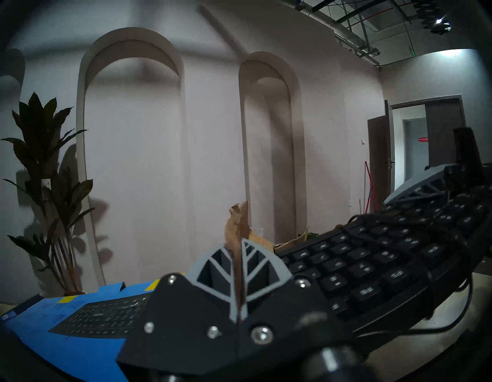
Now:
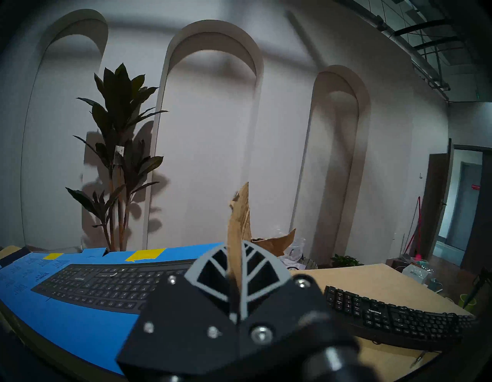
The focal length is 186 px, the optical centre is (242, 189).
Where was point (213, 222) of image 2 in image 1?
[167, 236]
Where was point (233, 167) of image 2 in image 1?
[175, 174]
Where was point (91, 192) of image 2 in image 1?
[32, 234]
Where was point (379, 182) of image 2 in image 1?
[322, 157]
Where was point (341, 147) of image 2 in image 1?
[280, 131]
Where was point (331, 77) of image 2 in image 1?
[256, 65]
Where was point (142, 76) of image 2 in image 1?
[54, 100]
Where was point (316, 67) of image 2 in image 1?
[237, 57]
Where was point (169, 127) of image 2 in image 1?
[96, 146]
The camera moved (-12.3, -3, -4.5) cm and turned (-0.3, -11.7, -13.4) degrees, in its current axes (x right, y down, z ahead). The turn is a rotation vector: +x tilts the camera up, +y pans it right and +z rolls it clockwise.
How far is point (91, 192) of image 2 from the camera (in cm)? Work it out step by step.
Match in image 1: (32, 234)
Lens distortion: too large to triangulate
Depth by eye: about 128.4 cm
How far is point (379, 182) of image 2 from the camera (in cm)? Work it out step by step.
Match in image 1: (322, 157)
Lens distortion: too large to triangulate
Depth by eye: about 202.1 cm
